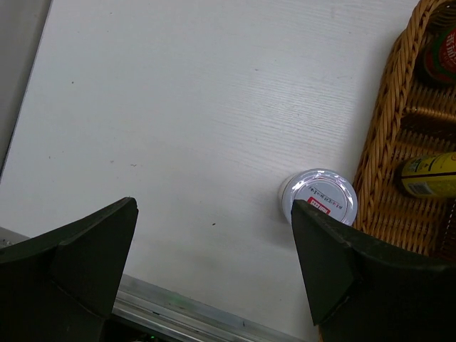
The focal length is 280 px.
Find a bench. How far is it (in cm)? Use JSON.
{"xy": [178, 107], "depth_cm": 35.4}
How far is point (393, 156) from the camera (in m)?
0.310
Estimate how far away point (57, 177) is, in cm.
37.6
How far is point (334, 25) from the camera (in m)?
0.330
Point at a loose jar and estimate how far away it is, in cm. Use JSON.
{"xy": [318, 196], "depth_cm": 23.5}
